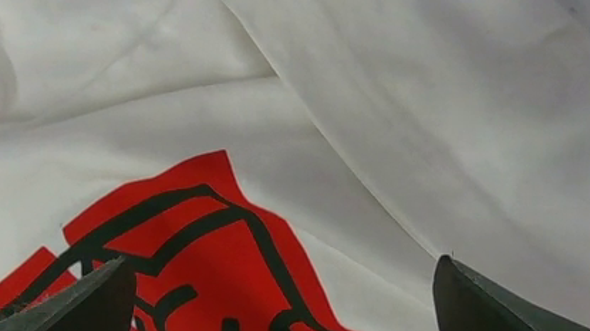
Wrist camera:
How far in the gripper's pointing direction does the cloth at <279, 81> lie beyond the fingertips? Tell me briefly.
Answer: 9.0 cm from the fingertips.
